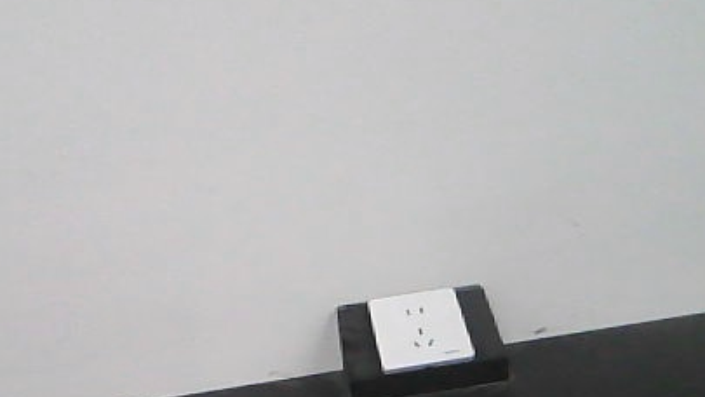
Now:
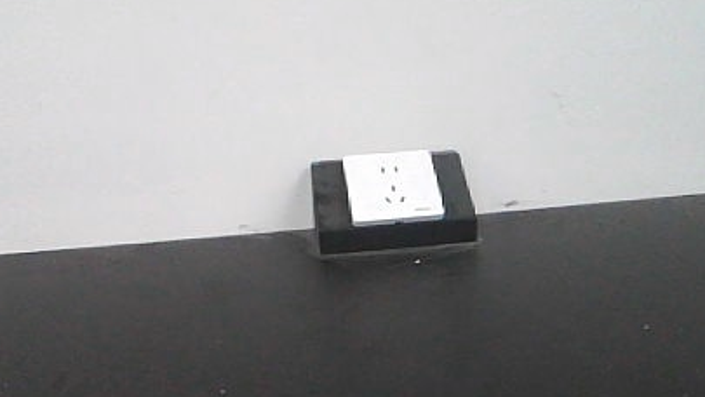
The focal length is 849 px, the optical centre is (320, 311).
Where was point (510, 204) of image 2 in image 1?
[540, 331]
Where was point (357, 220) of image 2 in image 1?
[387, 367]
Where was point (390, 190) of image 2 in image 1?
[418, 333]
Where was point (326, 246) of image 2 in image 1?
[357, 395]
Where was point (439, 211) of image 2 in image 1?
[468, 353]
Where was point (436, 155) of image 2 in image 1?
[460, 292]
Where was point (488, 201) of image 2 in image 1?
[516, 329]
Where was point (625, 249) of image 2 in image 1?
[663, 383]
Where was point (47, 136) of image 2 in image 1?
[75, 302]
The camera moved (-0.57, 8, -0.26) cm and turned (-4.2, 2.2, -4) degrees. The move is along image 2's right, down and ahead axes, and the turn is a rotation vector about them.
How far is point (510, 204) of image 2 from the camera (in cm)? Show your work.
Match in image 1: (540, 331)
Lens distortion: small
Without the rotation = (540, 331) rotated by (4.2, -2.2, 4) degrees = (506, 283)
Disparity in y = 283 - 204 = 79 px
Pixels from centre = 283 - 311 = -28 px
Depth = (focal length * move down - pixels from centre * move ahead) / disparity = (849 * 8 - (-28) * (-0.26)) / 79 = (6792 - 7.28) / 79 = 6784.72 / 79 = 85.9 cm
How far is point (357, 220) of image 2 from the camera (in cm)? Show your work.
Match in image 1: (387, 367)
Lens distortion: small
Without the rotation = (387, 367) rotated by (4.2, -2.2, 4) degrees = (352, 308)
Disparity in y = 308 - 220 = 88 px
Pixels from centre = 308 - 311 = -3 px
Depth = (focal length * move down - pixels from centre * move ahead) / disparity = (849 * 8 - (-3) * (-0.26)) / 88 = (6792 - 0.78) / 88 = 6791.22 / 88 = 77.2 cm
